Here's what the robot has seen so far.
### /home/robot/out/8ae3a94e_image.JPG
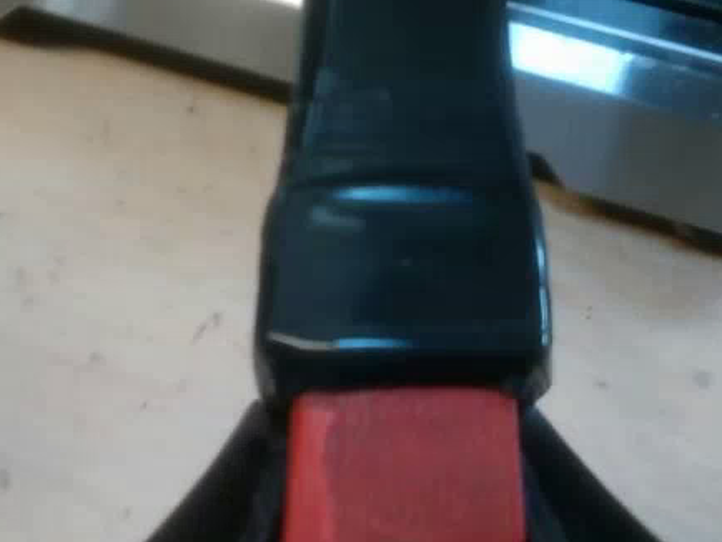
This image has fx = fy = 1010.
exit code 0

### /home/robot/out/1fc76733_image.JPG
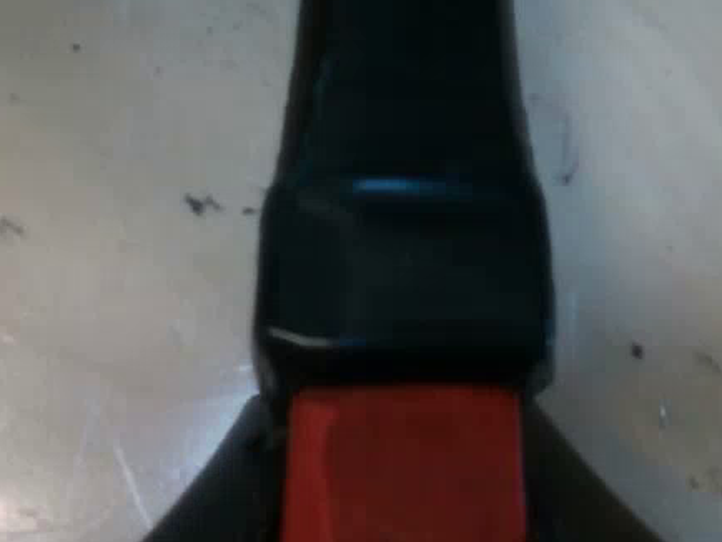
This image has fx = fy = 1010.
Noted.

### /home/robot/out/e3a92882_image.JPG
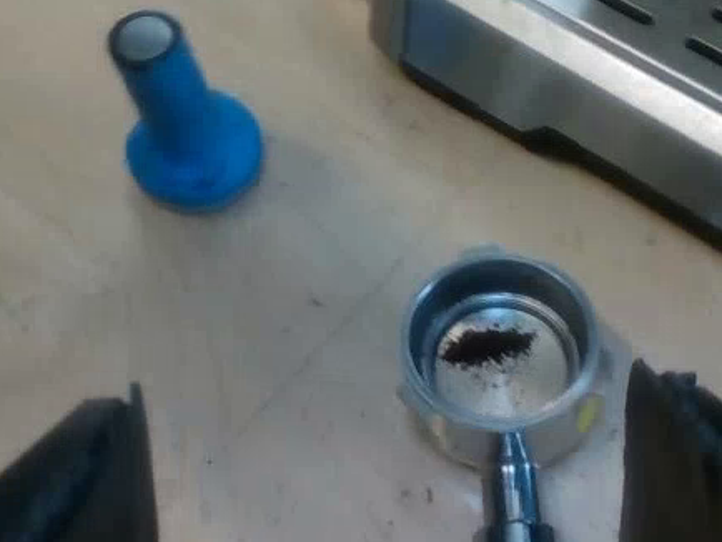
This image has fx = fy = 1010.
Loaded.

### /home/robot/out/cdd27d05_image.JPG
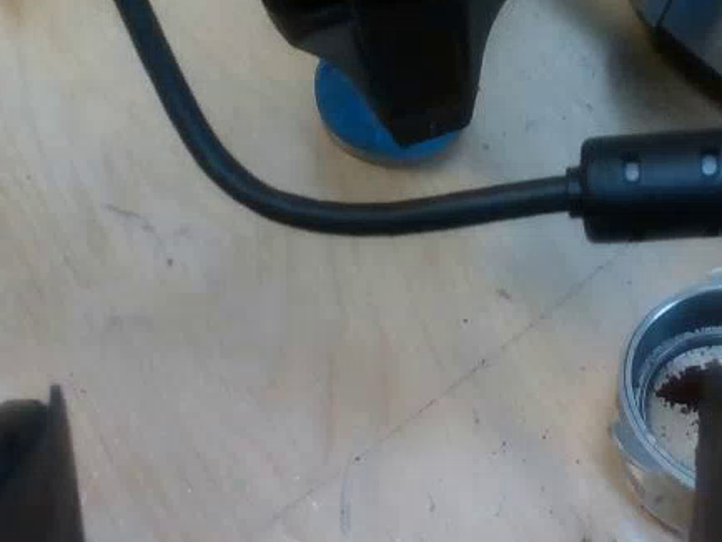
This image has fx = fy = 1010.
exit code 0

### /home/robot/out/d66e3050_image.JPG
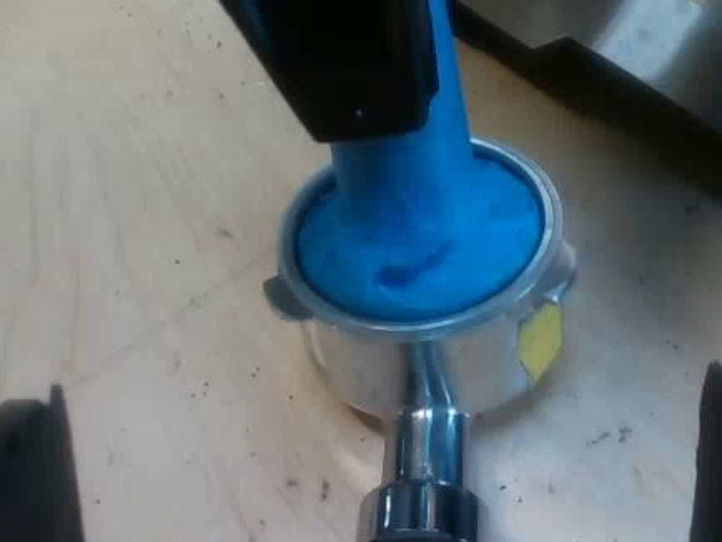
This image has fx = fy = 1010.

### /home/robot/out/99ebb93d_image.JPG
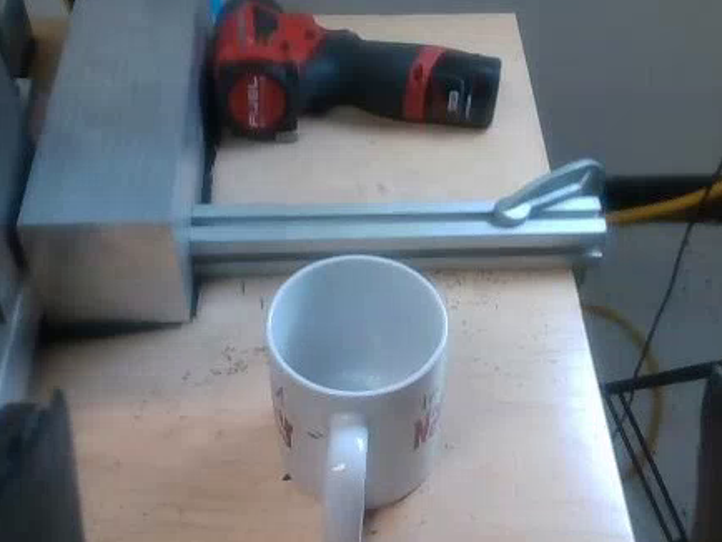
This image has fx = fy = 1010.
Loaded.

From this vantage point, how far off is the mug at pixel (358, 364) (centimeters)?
52 cm
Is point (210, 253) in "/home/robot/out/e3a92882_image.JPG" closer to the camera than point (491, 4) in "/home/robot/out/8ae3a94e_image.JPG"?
No
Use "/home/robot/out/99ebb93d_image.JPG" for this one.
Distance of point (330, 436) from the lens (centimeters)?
43 cm
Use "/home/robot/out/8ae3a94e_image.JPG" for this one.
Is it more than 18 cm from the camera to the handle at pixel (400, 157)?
No
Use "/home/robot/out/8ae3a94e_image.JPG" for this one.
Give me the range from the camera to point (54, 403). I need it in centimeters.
27 cm
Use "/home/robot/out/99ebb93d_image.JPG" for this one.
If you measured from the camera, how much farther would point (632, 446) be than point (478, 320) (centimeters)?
78 cm
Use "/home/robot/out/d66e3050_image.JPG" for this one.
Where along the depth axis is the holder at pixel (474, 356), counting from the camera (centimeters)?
19 cm
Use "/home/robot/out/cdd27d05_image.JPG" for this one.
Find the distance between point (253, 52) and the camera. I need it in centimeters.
35 cm
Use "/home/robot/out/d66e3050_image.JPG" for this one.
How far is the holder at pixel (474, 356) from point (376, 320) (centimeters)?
2 cm
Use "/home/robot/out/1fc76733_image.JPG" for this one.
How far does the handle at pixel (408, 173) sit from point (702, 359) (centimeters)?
6 cm
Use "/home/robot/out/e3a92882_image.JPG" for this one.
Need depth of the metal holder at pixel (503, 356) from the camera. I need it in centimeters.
31 cm
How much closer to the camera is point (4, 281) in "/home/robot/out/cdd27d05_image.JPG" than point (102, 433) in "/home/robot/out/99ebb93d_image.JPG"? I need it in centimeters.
21 cm
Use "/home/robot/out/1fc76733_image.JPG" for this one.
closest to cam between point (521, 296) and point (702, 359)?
Point (521, 296)
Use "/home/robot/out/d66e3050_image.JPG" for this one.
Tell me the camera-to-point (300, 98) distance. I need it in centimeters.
17 cm
